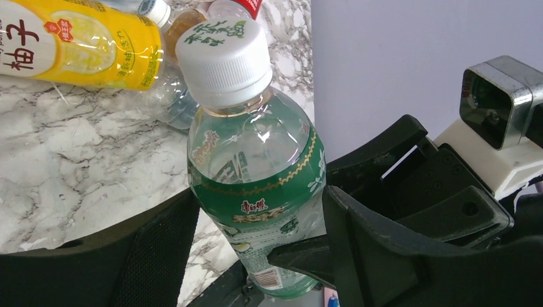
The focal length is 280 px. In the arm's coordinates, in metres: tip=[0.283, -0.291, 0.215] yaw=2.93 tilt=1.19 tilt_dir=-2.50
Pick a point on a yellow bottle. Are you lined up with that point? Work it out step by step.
Yellow bottle: at (76, 43)
Spot straight below the gripper: (74, 165)
Error right in the picture ≈ -0.021 m
Error up in the picture ≈ 0.094 m
Picture right, in the arm's axes = (cos(yaw), sin(yaw)) = (cos(2.93), sin(2.93)) = (-0.978, 0.210)
Picture up, in the arm's axes = (-sin(yaw), cos(yaw)) = (-0.210, -0.978)
Move = error right × picture right + error up × picture up = -0.021 × (-0.978, 0.210) + 0.094 × (-0.210, -0.978) = (0.001, -0.096) m
New position = tip + move = (0.283, -0.291) + (0.001, -0.096) = (0.284, -0.387) m
Length of the move = √(0.001² + (-0.096)²) = 0.096 m
Lined up (within 0.02 m)? 0.096 ≥ 0.02, so no
